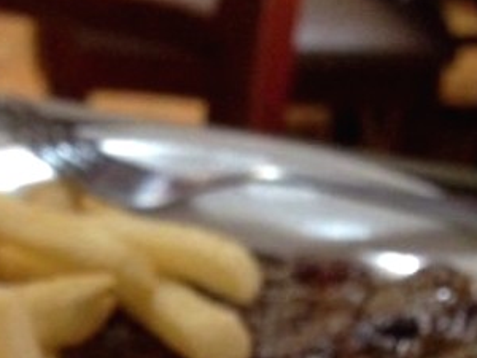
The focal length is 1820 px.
1. How far is the fork near <150, 179> from where the picture was taken? Roughly is fine.
58 centimeters.
2. Which is further into the scene, the surface at <3, 312> or the surface at <261, 91>?
The surface at <261, 91>.
3. How far is the fork near <150, 179> from the surface at <261, 91>? Roughly is fine.
17 centimeters.
4. Find the depth of the surface at <463, 233>. Roughly is fine.
56 centimeters.
5. The surface at <275, 301> — depth? Roughly is fine.
51 centimeters.
6. How far off is the surface at <275, 301> from the surface at <3, 312>? Roughly is fine.
9 centimeters.
